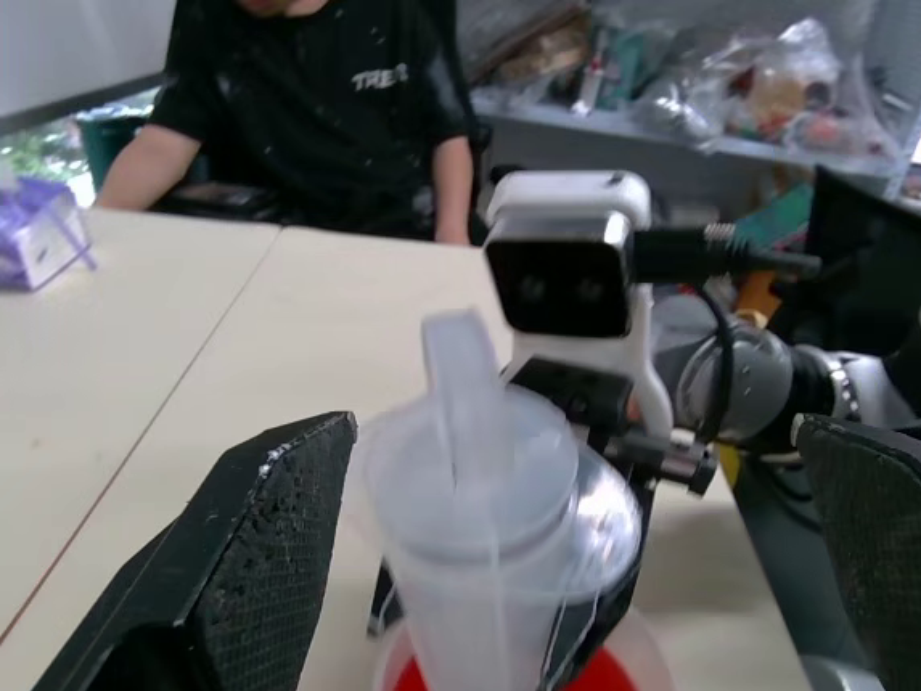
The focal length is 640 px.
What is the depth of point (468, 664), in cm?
15.0
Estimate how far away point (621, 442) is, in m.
0.205
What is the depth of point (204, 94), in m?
0.978
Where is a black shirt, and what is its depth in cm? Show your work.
Position in the image: (330, 105)
Edges: (153, 117), (466, 117)
Apparent size = 466 - 153 = 313 px
True size ≈ 49.6 cm
Distance = focal length · true size / apparent size = 640 · 49.6 / 313 = 101.4 cm
